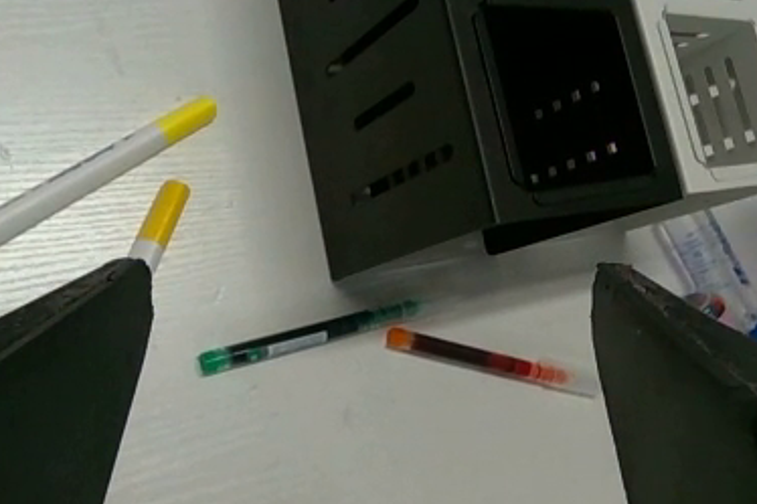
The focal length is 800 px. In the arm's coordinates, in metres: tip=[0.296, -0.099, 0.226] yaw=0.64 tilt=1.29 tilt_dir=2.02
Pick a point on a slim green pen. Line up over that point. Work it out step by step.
Slim green pen: pixel (215, 361)
Spot straight below the gripper: (98, 387)
Offset right in the picture: about 0.047 m
Offset up in the picture: about 0.014 m
Picture right, in the arm's axes = (cos(yaw), sin(yaw)) = (cos(0.64), sin(0.64)) = (0.802, 0.597)
Picture up, in the arm's axes = (-sin(yaw), cos(yaw)) = (-0.597, 0.802)
Move = offset right * picture right + offset up * picture up = 0.047 * (0.802, 0.597) + 0.014 * (-0.597, 0.802) = (0.029, 0.039) m
Target = tip + move = (0.296, -0.099) + (0.029, 0.039) = (0.325, -0.060) m
Distance to move = sqrt(0.029^2 + 0.039^2) = 0.049 m
Lined up already (within 0.02 m)? 0.049 >= 0.02, so no
